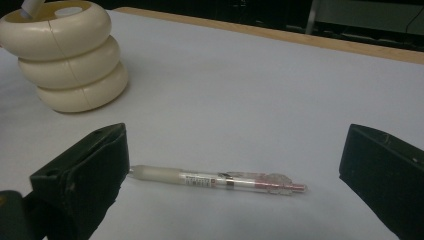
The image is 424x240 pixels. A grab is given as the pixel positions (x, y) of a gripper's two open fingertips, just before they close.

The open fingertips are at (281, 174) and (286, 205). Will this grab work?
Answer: No

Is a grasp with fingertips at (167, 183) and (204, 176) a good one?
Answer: No

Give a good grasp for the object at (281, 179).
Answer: [[211, 202], [216, 165]]

